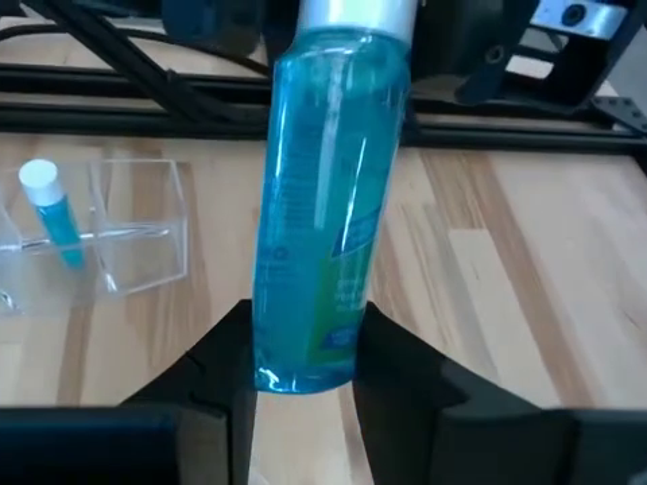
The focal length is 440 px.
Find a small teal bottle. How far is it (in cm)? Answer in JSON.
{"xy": [343, 69], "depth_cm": 7.1}
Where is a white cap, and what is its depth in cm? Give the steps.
Pixel: (39, 174)
Endpoints: (32, 161), (52, 203)
Apparent size = sqrt((52 - 32)**2 + (203 - 161)**2) = 47 px
True size ~ 2.9 cm
Distance from the camera = focal length * true size / apparent size = 440 * 2.9 / 47 = 27.1 cm
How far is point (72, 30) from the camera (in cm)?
32.8
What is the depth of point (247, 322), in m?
0.09
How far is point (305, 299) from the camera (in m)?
0.08
